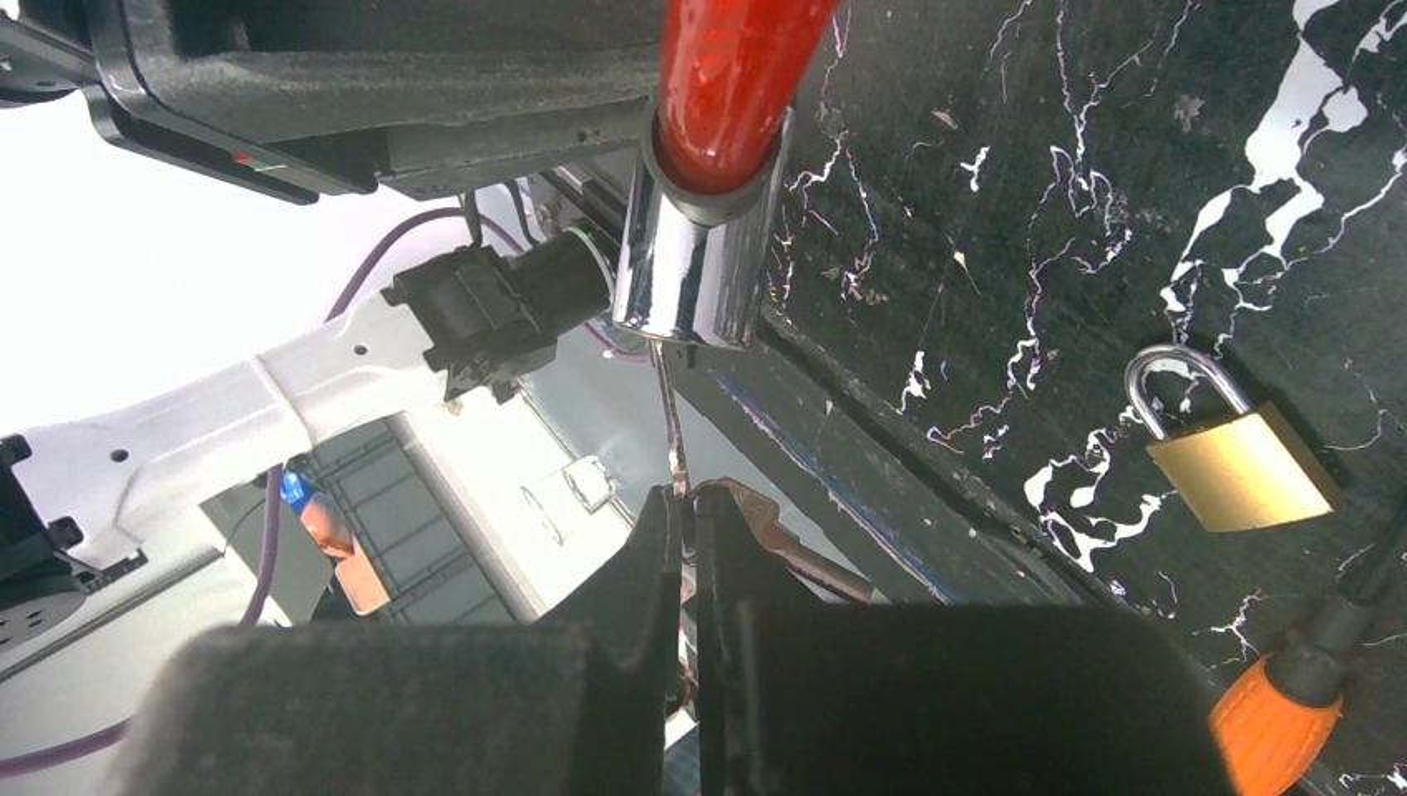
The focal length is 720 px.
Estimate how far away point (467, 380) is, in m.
0.454
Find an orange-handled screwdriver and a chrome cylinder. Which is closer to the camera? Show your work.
Orange-handled screwdriver: pixel (1281, 703), depth ≈ 21.4 cm
Chrome cylinder: pixel (696, 241), depth ≈ 10.7 cm
Comparison: 10.7 < 21.4
Answer: chrome cylinder
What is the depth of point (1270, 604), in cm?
22.3
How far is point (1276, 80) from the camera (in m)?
0.152
